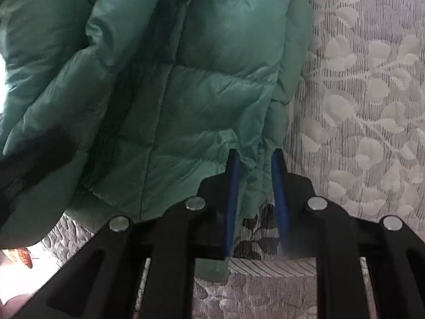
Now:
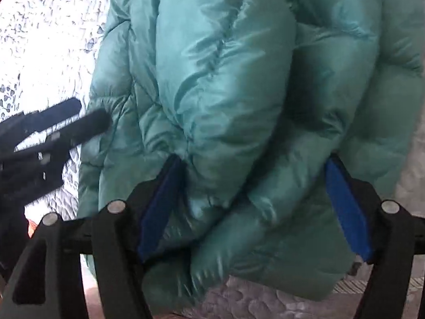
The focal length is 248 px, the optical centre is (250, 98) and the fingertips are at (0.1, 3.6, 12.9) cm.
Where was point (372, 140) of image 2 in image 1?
[216, 69]
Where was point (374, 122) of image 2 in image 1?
[216, 48]
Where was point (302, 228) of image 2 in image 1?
[156, 183]
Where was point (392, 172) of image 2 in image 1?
[257, 106]
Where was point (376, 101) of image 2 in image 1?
[217, 23]
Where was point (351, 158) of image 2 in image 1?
[193, 95]
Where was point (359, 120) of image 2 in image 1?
[196, 49]
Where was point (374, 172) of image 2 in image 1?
[227, 107]
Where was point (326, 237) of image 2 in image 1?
[178, 195]
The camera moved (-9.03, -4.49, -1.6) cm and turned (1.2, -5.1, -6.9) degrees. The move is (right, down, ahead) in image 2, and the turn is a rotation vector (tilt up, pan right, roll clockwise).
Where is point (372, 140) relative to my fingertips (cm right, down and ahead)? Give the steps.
Match in image 1: (216, 69)
Lens distortion: too large to triangulate
Depth ≈ 15.6 cm
Right of the camera ≈ 8.5 cm
Down from the camera ≈ 2.9 cm
From the fingertips = (right, down, depth) − fingertips = (8.5, 2.9, 15.6) − (0.1, 3.6, 12.9) = (8.4, -0.7, 2.7) cm
Between the fingers? no
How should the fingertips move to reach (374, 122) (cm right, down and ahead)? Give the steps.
Match in image 1: (216, 48)
Lens distortion: too large to triangulate
Depth ≈ 15.5 cm
Right of the camera ≈ 8.5 cm
Down from the camera ≈ 1.7 cm
From the fingertips = (right, down, depth) − fingertips = (8.5, 1.7, 15.5) − (0.1, 3.6, 12.9) = (8.4, -1.9, 2.6) cm
Between the fingers? no
